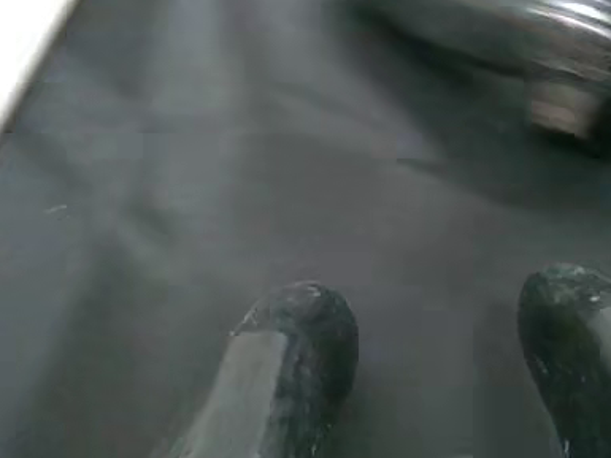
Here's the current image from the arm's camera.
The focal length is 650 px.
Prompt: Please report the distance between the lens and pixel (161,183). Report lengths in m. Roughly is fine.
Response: 0.14 m

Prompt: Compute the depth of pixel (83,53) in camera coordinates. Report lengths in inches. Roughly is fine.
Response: 6 in

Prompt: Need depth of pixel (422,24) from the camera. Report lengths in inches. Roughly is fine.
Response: 5 in

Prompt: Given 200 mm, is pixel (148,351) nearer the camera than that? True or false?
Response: true

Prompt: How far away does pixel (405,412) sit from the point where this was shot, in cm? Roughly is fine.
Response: 10 cm

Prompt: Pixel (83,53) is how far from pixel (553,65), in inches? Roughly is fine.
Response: 4 in

